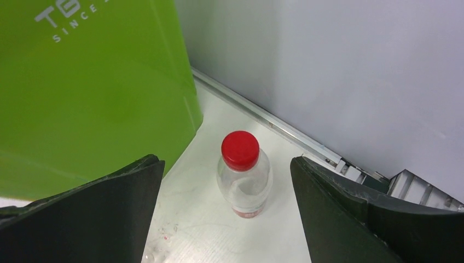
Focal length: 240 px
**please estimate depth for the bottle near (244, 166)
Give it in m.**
~0.193 m

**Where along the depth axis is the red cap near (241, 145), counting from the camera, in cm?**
~19.3 cm

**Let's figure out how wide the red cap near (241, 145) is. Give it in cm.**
~3.0 cm

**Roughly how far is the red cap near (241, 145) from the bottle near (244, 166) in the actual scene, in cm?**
~1.7 cm

